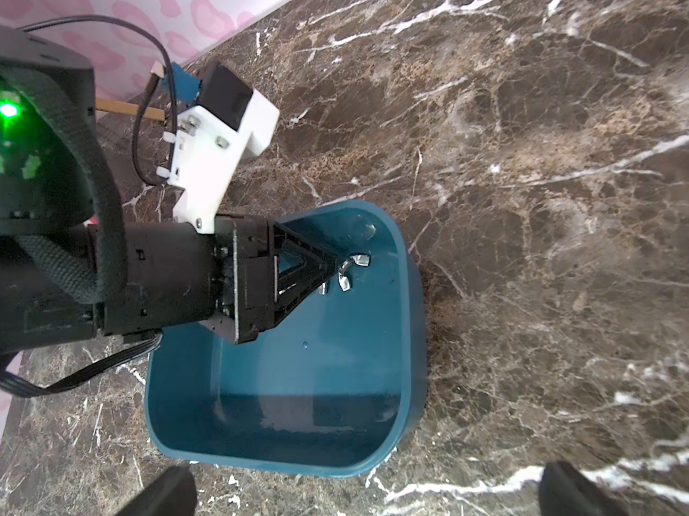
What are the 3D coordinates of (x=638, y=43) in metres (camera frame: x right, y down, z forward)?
(0.201, -0.136, 0.245)

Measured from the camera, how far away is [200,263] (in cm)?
20.2

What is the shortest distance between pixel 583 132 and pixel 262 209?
11.68 inches

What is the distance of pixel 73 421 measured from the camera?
0.480m

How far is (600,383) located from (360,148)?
0.260 metres

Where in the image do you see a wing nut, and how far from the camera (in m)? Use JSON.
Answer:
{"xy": [357, 260], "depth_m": 0.307}

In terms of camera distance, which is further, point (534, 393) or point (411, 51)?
point (411, 51)

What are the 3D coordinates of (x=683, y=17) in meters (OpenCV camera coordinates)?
(0.223, -0.147, 0.235)

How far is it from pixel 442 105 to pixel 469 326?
0.592ft

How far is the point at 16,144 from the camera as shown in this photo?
0.134m

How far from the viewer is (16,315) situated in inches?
6.02

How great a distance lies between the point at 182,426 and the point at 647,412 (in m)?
0.337

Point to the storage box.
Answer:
[285,456]

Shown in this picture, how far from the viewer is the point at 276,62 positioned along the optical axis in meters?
0.459

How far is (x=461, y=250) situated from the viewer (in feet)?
0.877

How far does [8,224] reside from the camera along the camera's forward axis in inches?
5.47

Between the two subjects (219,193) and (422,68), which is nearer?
(219,193)

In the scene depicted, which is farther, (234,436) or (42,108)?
(234,436)

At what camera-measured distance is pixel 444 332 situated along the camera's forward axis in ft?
0.840
